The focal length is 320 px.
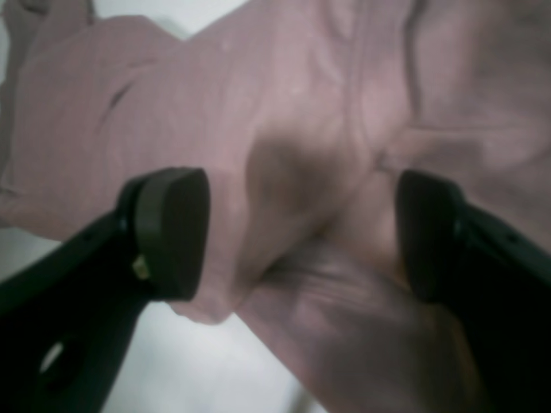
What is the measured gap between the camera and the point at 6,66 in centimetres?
46.2

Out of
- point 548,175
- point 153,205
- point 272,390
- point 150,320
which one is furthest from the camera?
point 150,320

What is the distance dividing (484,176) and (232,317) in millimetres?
143

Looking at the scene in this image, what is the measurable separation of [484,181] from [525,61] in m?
0.048

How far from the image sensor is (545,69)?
0.108m

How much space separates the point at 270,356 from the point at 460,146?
0.435 feet

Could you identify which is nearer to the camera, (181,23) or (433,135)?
(433,135)

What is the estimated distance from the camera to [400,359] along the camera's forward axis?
0.376 feet

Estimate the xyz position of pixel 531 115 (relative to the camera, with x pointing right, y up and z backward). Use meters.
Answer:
(0.095, 0.034, -0.109)

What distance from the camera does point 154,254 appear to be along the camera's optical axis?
77 mm

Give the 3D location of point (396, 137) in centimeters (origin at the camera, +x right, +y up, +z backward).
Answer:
(4.7, 2.7, -11.9)

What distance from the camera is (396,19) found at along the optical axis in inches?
5.48

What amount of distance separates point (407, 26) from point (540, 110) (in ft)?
0.219

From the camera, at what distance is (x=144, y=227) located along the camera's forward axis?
0.075m

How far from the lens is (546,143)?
10.5cm

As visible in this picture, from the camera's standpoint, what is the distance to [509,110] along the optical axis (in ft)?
0.372

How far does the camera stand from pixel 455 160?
123 mm

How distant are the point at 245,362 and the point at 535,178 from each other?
158 mm

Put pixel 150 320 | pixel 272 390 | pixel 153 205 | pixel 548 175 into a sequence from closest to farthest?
pixel 153 205
pixel 548 175
pixel 272 390
pixel 150 320

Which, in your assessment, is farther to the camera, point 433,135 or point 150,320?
point 150,320

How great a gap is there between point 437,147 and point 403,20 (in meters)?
0.061

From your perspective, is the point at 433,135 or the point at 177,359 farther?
the point at 177,359

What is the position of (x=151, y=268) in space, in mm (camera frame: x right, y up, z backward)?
(-30, -15, -80)
